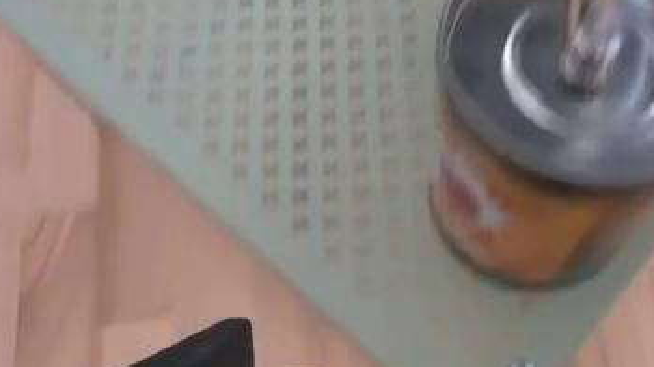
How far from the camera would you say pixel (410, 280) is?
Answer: Pixel (410, 280) sits about 212 mm away.
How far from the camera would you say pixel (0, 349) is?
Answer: Pixel (0, 349) sits about 382 mm away.
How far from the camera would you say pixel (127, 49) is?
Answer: Pixel (127, 49) sits about 267 mm away.
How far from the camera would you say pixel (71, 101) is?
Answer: Pixel (71, 101) sits about 447 mm away.
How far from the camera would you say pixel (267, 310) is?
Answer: Pixel (267, 310) sits about 370 mm away.
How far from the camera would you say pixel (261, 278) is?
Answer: Pixel (261, 278) sits about 379 mm away.
